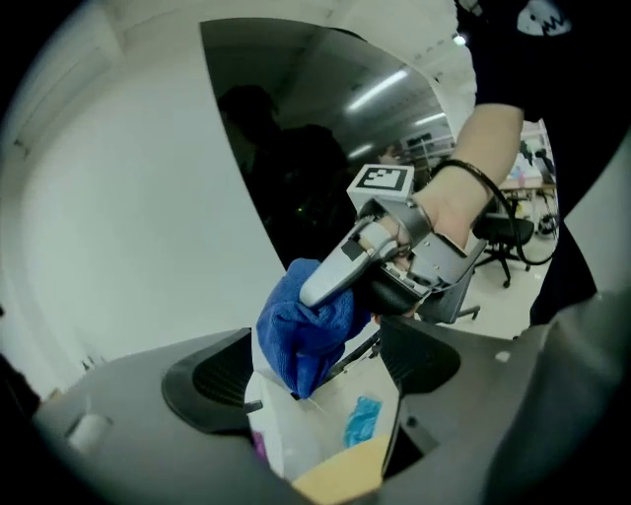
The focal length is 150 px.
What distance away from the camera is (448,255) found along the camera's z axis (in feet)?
0.386

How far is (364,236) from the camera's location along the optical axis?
0.133 m

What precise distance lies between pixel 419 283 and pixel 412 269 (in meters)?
0.017

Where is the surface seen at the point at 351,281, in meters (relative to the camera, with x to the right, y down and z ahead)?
(0.029, 0.028, 0.127)

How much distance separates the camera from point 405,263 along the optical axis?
5.43 inches

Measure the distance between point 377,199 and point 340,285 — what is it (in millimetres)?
90

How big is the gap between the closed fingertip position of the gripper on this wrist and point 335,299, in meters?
0.025

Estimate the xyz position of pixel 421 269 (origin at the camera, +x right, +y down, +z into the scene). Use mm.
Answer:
(97, 19, 124)

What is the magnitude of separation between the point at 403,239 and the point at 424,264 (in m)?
0.032

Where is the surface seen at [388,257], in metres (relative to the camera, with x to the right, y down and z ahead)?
(0.069, 0.008, 0.139)

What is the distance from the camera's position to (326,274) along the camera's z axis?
127mm

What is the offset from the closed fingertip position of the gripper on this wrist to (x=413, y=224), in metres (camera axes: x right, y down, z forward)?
(0.079, -0.077, 0.013)

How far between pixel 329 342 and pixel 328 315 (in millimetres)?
27

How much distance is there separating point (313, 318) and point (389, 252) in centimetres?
9.3

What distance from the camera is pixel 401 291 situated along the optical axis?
0.437ft

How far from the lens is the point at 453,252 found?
4.60 inches

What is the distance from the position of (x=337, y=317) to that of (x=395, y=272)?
0.072 metres

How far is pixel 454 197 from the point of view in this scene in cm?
12.1

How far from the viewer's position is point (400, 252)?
136 mm

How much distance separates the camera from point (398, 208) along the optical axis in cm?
12.8
